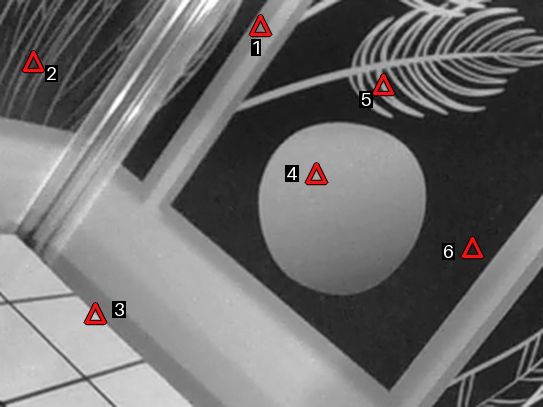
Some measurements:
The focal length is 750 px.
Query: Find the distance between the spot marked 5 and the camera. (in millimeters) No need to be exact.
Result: around 753mm
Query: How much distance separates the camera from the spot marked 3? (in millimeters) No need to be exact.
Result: around 763mm
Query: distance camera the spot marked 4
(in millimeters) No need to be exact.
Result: around 777mm
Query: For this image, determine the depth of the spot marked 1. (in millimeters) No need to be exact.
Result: around 805mm
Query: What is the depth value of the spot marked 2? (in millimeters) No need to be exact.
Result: around 713mm
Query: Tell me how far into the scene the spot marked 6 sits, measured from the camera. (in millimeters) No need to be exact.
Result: around 715mm
